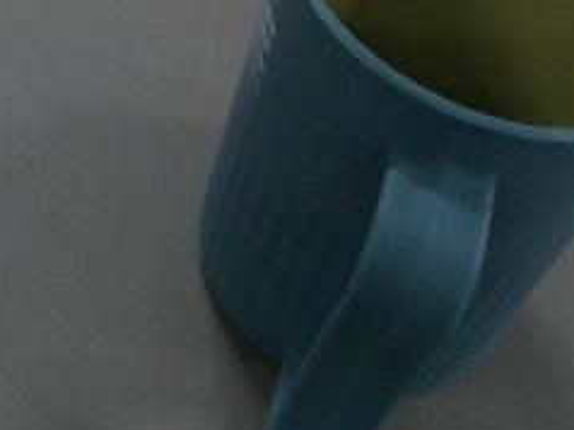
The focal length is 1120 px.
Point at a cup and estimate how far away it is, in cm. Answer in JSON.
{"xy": [452, 126], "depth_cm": 18.0}
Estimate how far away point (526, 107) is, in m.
0.258
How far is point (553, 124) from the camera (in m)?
0.252
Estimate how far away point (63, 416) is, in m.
0.237
